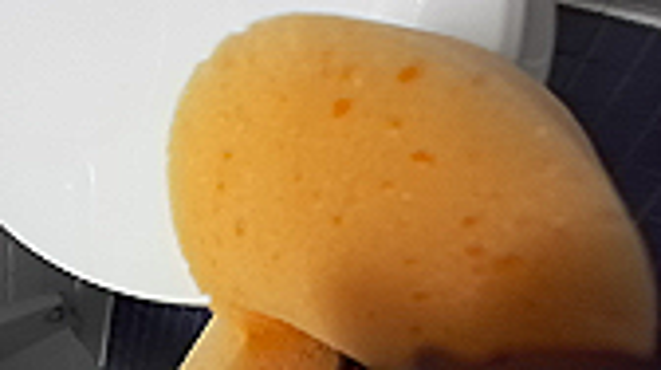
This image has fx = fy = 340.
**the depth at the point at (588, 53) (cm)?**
Maybe 43.6 centimetres.

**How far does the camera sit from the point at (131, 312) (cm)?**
That's 104.1 centimetres.

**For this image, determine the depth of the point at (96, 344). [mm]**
About 1098 millimetres from the camera.

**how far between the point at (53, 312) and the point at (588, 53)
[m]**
That's roughly 1.223 metres.

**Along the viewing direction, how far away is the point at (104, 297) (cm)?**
Roughly 104.5 centimetres from the viewpoint.

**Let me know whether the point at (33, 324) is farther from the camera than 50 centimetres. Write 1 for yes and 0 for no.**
1

